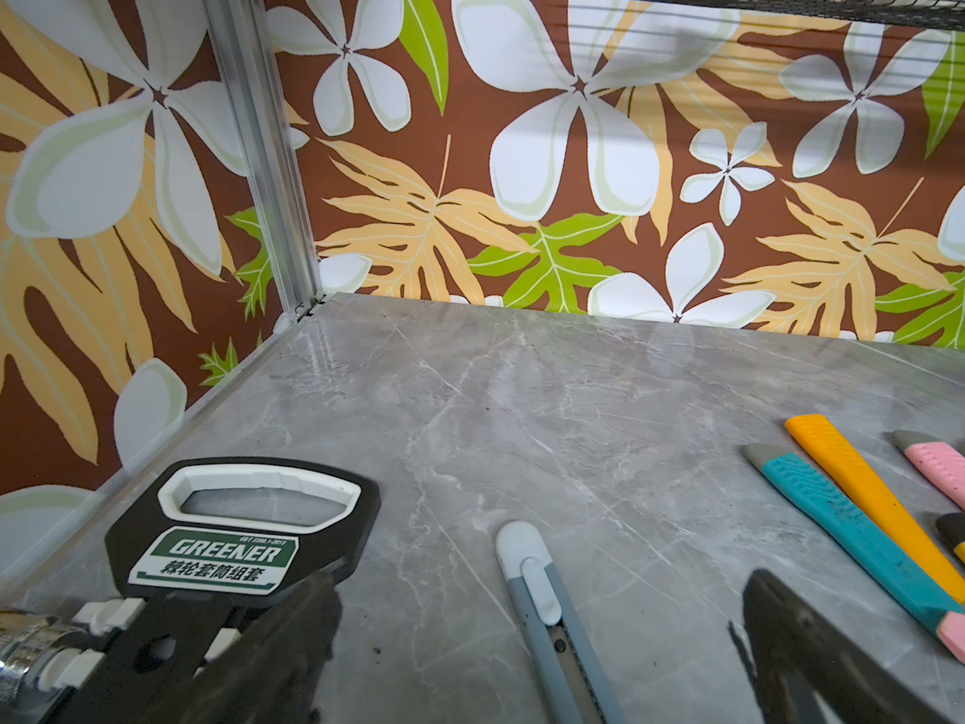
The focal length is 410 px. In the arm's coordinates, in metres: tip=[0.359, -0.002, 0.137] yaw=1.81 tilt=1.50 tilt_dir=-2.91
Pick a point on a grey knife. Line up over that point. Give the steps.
Grey knife: pixel (552, 642)
Where the gripper would land: below the image
Error right in the image: about 0.016 m
Error up in the image: about 0.052 m
Image right, in the arm's axes = (cos(yaw), sin(yaw)) = (cos(1.81), sin(1.81)) = (-0.237, 0.972)
Image up, in the arm's axes = (-sin(yaw), cos(yaw)) = (-0.972, -0.237)
Move = error right * image right + error up * image up = 0.016 * (-0.237, 0.972) + 0.052 * (-0.972, -0.237) = (-0.054, 0.003) m
New position = tip + move = (0.359, -0.002) + (-0.054, 0.003) = (0.305, 0.001) m
Distance to move = sqrt((-0.054)^2 + 0.003^2) = 0.054 m
Lined up before moving (within 0.02 m)? 0.054 >= 0.02, so no
